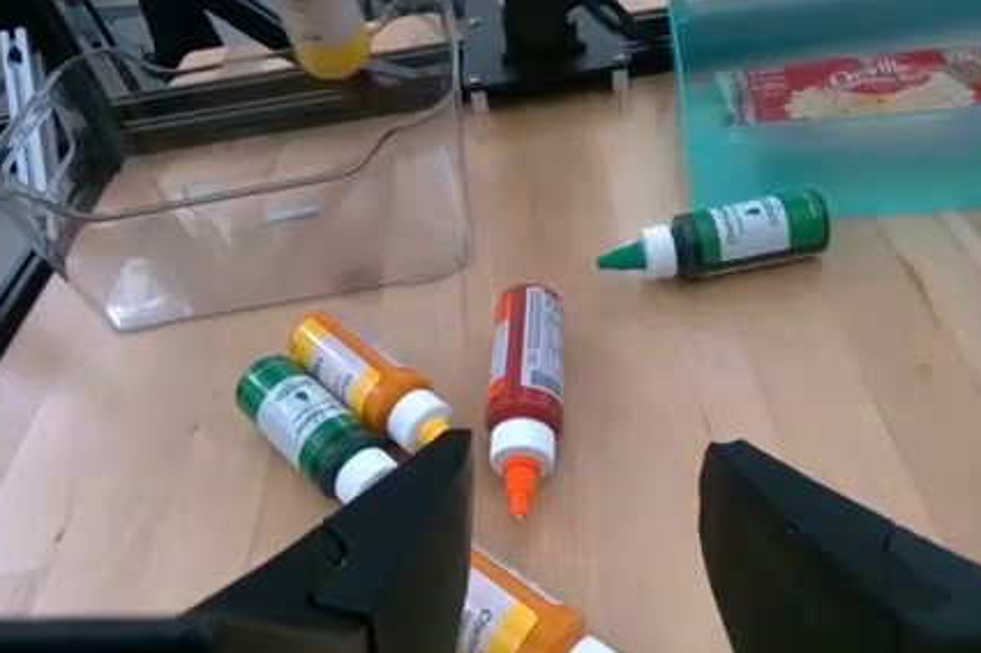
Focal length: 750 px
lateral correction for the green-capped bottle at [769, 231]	right
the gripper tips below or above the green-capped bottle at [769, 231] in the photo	below
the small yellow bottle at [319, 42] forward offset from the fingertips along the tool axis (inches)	9.4
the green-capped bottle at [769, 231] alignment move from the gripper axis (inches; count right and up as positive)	[4.5, -1.1]
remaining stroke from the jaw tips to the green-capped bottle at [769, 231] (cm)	28.2
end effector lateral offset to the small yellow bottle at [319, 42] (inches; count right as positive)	-3.8
